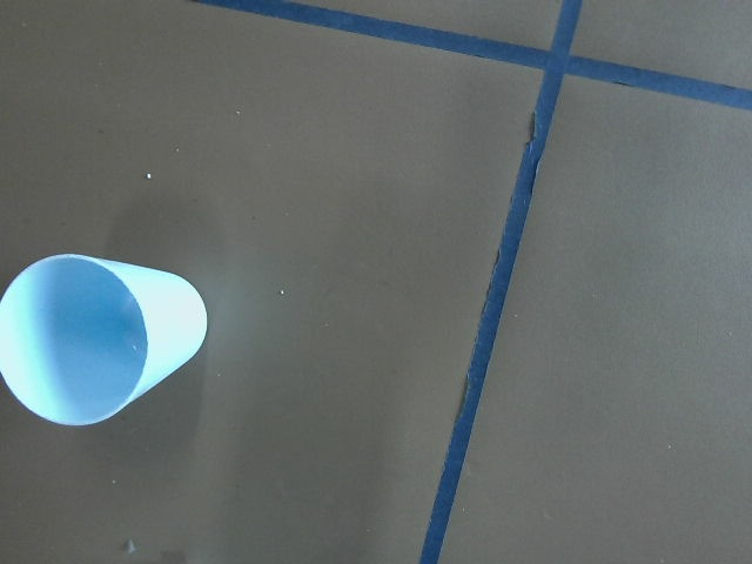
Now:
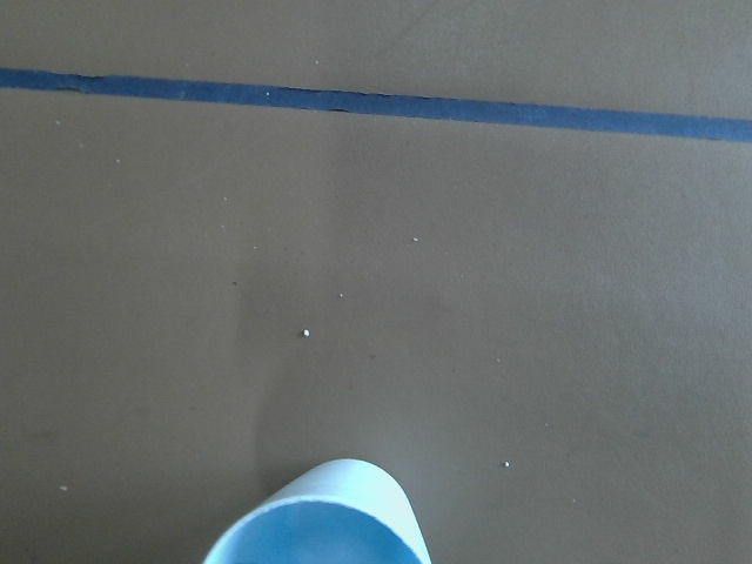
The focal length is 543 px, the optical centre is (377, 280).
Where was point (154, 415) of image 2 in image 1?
[35, 224]
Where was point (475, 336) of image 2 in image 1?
[272, 193]
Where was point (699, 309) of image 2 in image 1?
[443, 192]
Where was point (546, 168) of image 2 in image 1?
[344, 66]
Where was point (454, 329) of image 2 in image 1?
[257, 186]
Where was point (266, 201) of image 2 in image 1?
[129, 69]
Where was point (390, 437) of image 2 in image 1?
[201, 262]
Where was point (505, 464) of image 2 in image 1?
[281, 292]
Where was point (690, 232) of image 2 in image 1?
[446, 130]
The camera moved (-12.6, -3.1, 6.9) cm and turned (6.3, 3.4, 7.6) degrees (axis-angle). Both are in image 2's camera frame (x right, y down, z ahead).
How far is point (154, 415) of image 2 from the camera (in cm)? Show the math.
In image 1: (35, 224)
Lens distortion: small
Corrected for the turn = (35, 224) rotated by (-6.3, -3.4, -7.6) degrees = (-12, 332)
Shift in x = -12 - 154 = -166 px
Pixels from centre = -12 - 377 = -389 px
Depth = (focal length · move right - pixels from centre · move ahead) / shift = (543 · (-12.6) - (-389) · 6.9) / (-166) = (-6841.8 - (-2684.1)) / (-166) = -4157.7 / (-166) = 25.0 cm
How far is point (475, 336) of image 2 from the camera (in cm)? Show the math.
In image 1: (272, 193)
Lens distortion: small
Corrected for the turn = (272, 193) rotated by (-6.3, -3.4, -7.6) degrees = (233, 269)
Shift in x = 233 - 475 = -242 px
Pixels from centre = 233 - 377 = -144 px
Depth = (focal length · move right - pixels from centre · move ahead) / shift = (543 · (-12.6) - (-144) · 6.9) / (-242) = (-6841.8 - (-993.6)) / (-242) = -5848.2 / (-242) = 24.2 cm
